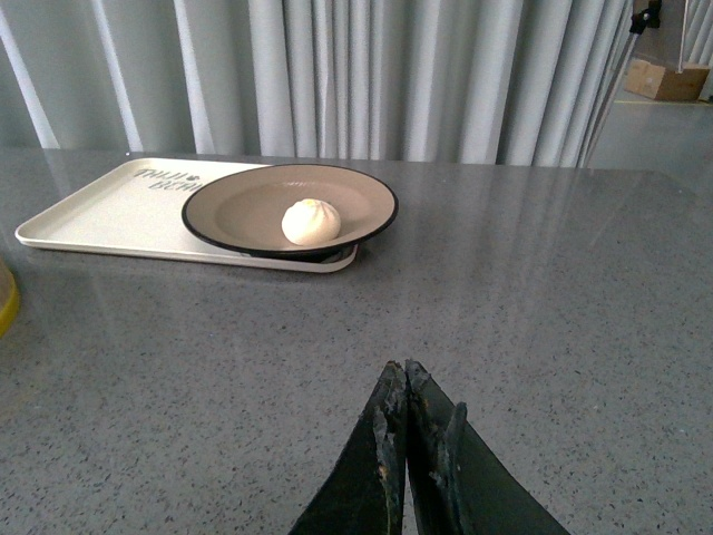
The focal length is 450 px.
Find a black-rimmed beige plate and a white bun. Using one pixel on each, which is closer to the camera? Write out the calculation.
Black-rimmed beige plate: pixel (241, 205), depth ≈ 50.9 cm
White bun: pixel (311, 221), depth ≈ 42.6 cm
Compare the depths: 42.6 < 50.9
Closer to the camera: white bun
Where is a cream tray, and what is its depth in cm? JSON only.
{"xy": [99, 207], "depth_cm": 55.7}
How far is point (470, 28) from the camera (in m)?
0.650
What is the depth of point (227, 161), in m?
0.719
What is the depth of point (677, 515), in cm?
24.4
